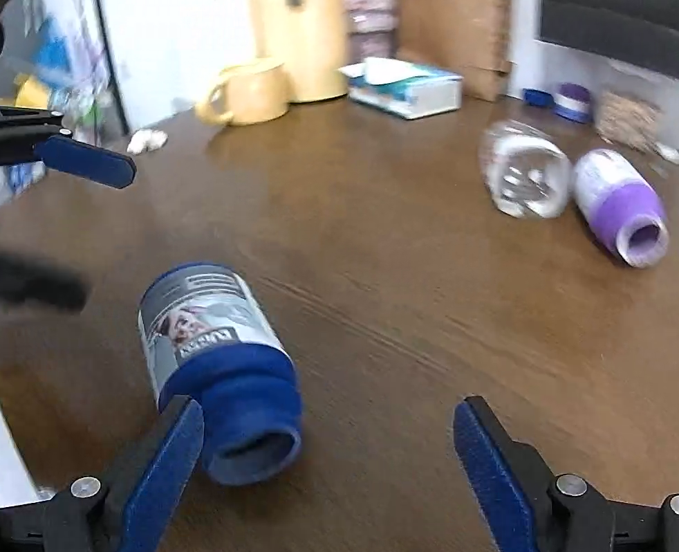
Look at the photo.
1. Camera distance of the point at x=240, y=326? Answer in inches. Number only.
6.5
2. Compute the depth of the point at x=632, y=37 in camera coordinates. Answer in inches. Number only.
14.6
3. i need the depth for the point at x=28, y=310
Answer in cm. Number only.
27.7
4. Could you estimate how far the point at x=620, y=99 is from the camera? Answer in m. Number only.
0.455
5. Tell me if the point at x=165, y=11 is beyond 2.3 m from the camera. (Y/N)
N.
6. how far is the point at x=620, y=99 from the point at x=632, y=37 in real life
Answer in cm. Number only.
10.2
